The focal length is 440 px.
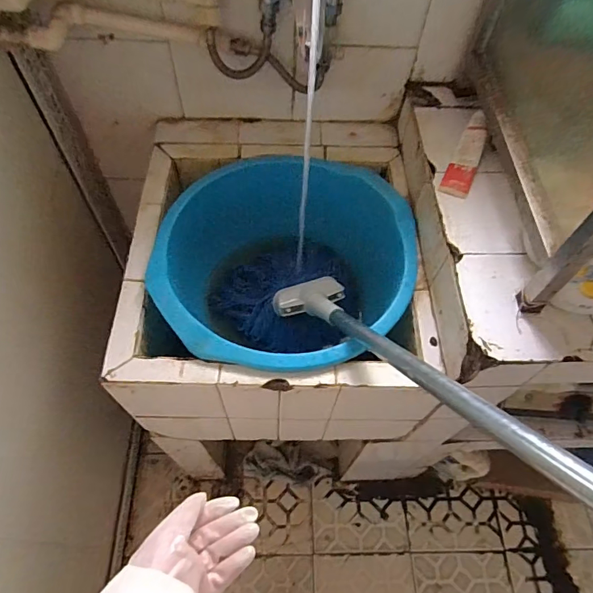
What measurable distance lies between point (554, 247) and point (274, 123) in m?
0.560

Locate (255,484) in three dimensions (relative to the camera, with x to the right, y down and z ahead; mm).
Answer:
(-112, 519, 1221)

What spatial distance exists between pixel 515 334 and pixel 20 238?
730 millimetres

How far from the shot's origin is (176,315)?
595 mm

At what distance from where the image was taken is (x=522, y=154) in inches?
22.50

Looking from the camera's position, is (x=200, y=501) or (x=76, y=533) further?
(x=76, y=533)

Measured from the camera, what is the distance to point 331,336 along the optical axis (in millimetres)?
747

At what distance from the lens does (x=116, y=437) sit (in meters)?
1.104

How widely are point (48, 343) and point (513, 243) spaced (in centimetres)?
77.0

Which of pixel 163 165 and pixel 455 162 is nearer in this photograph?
pixel 455 162

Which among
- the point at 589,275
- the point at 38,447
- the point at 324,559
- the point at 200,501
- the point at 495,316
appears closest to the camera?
the point at 200,501

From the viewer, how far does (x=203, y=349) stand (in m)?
0.594

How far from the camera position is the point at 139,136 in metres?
0.872

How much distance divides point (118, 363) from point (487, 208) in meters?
0.556

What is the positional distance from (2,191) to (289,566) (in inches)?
42.05

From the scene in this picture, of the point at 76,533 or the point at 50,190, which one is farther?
the point at 76,533

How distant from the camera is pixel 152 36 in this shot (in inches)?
27.79

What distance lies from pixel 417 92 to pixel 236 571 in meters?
0.762

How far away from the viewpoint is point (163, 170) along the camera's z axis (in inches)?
30.76

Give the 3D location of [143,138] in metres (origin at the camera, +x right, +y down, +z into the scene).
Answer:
(-0.301, -0.312, 0.875)

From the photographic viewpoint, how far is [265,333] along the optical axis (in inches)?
29.22

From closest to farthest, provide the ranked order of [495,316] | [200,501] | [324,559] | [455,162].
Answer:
[200,501], [495,316], [455,162], [324,559]

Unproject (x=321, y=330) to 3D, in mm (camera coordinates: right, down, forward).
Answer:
(43, 58, 749)
